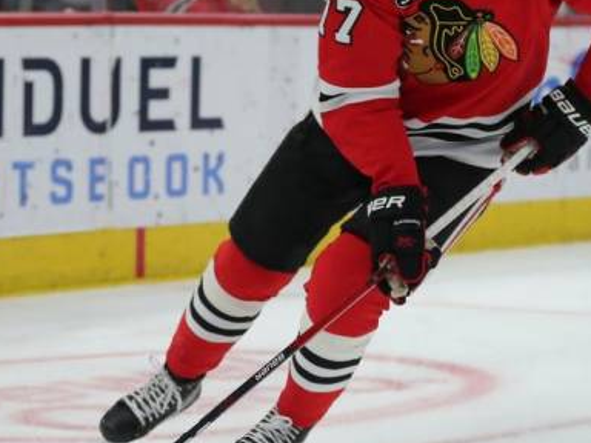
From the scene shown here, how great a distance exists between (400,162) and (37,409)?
86.6 inches

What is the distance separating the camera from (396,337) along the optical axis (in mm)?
11049

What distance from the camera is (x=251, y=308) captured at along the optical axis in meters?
7.60

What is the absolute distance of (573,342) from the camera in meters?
11.1

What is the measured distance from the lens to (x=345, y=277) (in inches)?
280

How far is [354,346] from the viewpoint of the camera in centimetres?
725

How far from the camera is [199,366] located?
782 cm

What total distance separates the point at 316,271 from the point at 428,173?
296mm

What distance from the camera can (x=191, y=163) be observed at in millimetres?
13399

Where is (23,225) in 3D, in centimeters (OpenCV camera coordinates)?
(-81, 1, 1245)

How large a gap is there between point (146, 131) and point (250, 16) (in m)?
0.83

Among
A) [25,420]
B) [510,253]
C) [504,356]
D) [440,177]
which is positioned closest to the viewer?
[440,177]

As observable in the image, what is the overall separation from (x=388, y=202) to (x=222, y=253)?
2.65ft

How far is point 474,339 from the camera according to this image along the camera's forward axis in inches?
438

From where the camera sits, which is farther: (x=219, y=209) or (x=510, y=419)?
(x=219, y=209)

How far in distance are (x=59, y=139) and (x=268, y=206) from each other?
209 inches

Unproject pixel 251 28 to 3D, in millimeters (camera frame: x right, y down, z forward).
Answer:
(-145, -637, 13741)

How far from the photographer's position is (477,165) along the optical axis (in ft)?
24.5

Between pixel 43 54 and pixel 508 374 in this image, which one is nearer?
pixel 508 374

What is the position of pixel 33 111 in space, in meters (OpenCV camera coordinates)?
(-0.78, -0.33, 12.40)

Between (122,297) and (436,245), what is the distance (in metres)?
5.32

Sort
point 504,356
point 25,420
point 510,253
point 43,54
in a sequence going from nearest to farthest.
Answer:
point 25,420 → point 504,356 → point 43,54 → point 510,253

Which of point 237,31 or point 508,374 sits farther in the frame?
point 237,31
